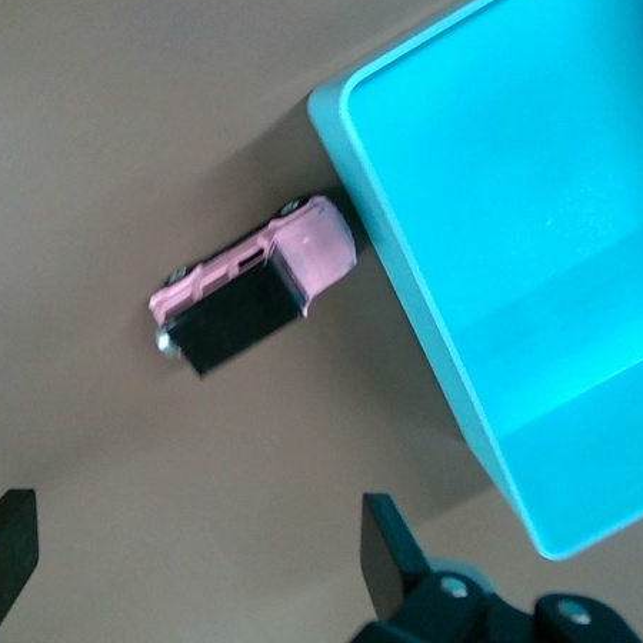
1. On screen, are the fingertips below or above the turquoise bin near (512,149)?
below
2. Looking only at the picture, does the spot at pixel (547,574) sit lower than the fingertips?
yes
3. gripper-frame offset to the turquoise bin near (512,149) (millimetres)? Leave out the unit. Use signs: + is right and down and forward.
[187, -135, 204]
